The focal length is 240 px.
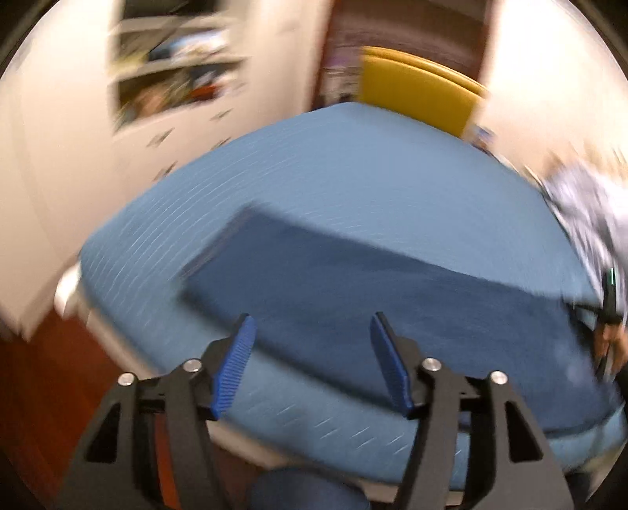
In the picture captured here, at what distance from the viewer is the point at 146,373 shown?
0.597 feet

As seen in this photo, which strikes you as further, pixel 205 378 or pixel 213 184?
pixel 213 184

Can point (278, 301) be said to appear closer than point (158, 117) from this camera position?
Yes

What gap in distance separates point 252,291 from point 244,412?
132mm

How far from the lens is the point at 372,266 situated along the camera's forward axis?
0.32m

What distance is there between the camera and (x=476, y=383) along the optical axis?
6.6 centimetres

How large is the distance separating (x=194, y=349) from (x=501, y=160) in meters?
2.38

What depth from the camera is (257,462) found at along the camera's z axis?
152 mm

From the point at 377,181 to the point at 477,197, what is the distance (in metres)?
0.36

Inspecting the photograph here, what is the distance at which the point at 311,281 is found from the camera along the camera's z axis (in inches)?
11.36

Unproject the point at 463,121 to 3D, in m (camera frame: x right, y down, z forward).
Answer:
(0.979, -0.910, 1.177)

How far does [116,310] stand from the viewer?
0.22m

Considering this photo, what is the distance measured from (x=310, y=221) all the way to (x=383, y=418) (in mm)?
294

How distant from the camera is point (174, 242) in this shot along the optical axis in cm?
30.9

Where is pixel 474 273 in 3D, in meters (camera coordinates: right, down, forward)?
(0.282, 0.024, 0.362)

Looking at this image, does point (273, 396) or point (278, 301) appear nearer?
point (273, 396)

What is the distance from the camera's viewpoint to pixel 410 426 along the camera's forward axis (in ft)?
0.60

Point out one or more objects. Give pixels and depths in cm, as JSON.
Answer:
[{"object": "light blue quilted bed", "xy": [334, 165], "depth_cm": 54.5}, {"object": "yellow headboard", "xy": [416, 86], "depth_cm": 113.7}]
